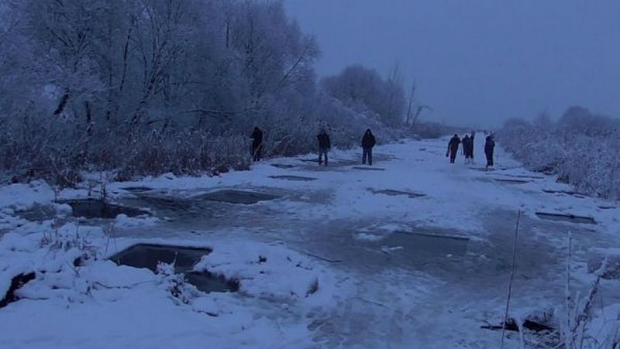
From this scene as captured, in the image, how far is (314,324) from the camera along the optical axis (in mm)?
4727

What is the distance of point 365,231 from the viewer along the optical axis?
9.09 meters

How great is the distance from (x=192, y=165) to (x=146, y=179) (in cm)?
213

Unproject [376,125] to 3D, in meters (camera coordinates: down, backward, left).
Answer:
(-5.79, -61.22, -7.86)

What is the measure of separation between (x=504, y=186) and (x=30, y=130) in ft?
48.4

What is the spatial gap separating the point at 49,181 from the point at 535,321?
1077 cm

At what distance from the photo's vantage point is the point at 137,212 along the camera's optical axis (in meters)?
9.80

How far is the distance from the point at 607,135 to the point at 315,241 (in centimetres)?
2057

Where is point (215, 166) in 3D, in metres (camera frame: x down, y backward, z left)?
(-0.26, -17.38, 3.17)

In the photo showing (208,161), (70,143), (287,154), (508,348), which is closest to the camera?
(508,348)

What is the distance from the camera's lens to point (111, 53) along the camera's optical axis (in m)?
20.5

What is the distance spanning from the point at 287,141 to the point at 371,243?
19969 mm

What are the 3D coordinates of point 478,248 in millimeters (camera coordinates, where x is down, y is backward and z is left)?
(1190, -8250, -2696)

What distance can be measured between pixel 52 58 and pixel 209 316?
15949 mm

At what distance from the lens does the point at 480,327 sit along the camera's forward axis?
191 inches

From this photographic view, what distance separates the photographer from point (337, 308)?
5168 mm

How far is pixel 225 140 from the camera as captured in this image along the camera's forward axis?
19938mm

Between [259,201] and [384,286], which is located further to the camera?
[259,201]

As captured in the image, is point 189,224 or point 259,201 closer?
point 189,224

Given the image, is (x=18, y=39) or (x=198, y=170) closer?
(x=18, y=39)

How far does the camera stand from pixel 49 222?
808 centimetres

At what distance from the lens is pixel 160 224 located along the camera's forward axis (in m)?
8.70

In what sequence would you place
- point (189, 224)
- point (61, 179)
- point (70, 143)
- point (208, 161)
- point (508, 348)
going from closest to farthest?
point (508, 348)
point (189, 224)
point (61, 179)
point (70, 143)
point (208, 161)
